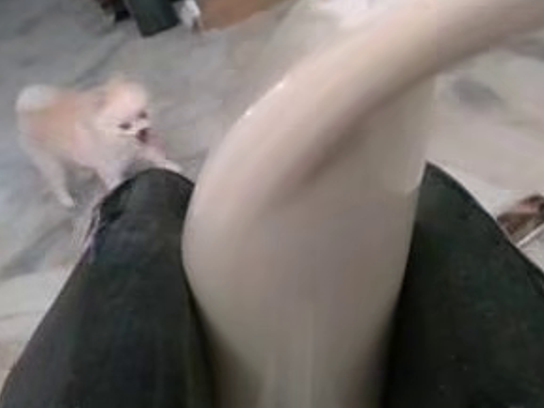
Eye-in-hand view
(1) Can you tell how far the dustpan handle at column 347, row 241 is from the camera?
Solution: 0.063 m.
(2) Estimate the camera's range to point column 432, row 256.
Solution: 0.074 m.
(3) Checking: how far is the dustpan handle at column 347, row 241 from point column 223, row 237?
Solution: 0.010 m.
